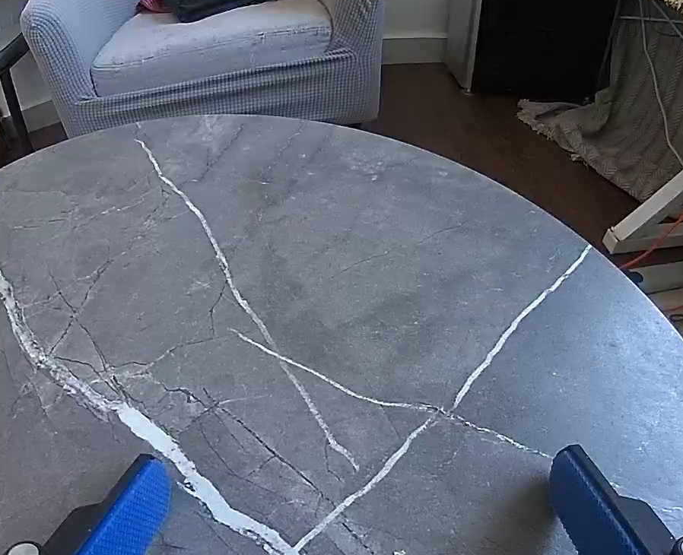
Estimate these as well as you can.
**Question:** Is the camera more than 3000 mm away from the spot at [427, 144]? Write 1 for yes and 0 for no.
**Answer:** 0

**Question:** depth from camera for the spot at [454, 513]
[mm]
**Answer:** Around 102 mm.

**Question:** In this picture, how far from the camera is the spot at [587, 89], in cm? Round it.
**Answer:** Its depth is about 125 cm.

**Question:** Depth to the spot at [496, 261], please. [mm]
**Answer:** It's 157 mm away.

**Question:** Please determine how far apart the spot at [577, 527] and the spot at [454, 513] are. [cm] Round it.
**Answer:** Close to 3 cm.

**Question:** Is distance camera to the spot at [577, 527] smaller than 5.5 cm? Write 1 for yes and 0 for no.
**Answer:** 0

